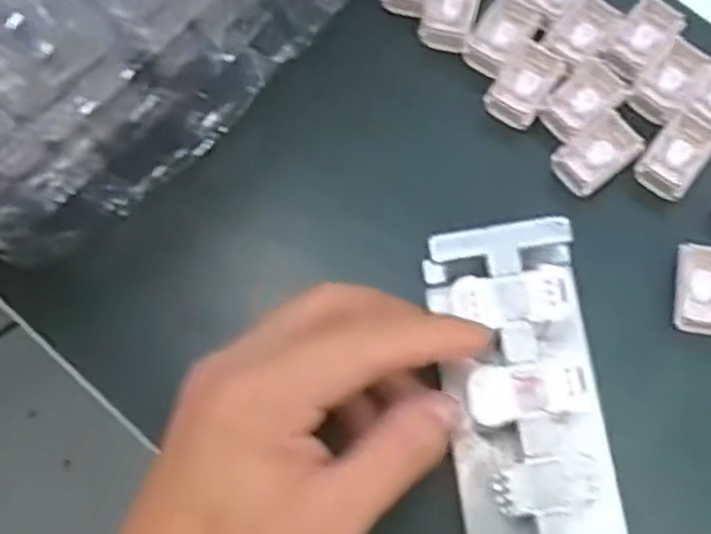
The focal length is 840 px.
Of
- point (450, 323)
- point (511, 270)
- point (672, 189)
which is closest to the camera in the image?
point (450, 323)

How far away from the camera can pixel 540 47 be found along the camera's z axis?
1.194 feet

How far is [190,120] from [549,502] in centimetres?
21.6

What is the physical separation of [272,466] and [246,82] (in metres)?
0.183

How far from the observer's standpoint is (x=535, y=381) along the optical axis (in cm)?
29.4

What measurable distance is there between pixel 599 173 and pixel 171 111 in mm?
180

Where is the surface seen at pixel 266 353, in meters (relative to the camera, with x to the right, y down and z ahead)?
(-0.027, 0.027, 0.267)

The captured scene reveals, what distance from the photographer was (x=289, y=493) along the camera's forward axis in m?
0.256

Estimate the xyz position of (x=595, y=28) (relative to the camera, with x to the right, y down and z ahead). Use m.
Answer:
(0.108, -0.107, 0.370)

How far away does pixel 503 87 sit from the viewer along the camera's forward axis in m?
0.363

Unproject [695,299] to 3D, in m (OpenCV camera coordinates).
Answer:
(0.139, 0.013, 0.332)

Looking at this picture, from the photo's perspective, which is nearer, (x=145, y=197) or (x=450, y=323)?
(x=450, y=323)

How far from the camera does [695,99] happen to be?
0.351 m

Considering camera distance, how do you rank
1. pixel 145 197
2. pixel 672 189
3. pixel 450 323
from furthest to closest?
pixel 145 197 > pixel 672 189 > pixel 450 323

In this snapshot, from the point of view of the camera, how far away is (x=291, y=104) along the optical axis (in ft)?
1.258

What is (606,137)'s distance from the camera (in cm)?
35.4

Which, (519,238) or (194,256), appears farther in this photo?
(194,256)

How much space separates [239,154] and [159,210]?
4.3 cm

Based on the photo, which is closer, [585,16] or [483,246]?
[483,246]

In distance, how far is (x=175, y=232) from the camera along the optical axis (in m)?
0.396

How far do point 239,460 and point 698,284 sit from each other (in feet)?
0.649

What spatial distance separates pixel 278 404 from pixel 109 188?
0.151 m

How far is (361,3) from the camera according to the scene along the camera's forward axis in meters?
0.383
